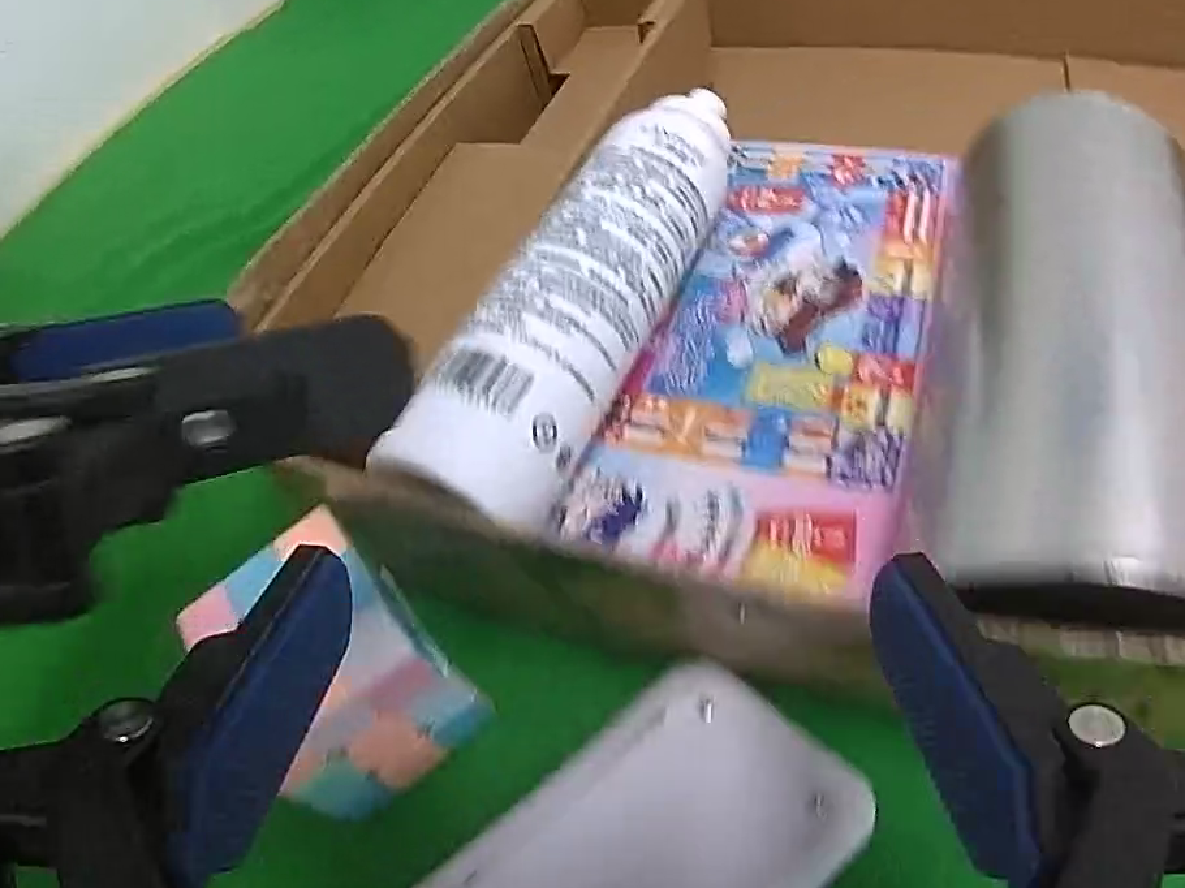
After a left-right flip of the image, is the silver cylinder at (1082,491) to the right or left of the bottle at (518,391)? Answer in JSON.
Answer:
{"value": "left"}
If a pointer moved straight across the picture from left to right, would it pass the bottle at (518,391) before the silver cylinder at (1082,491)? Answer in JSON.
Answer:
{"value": "yes"}
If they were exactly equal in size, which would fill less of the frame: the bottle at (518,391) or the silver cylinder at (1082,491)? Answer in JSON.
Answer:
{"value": "the bottle"}
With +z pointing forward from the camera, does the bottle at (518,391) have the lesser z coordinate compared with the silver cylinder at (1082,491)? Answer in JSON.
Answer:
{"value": "no"}
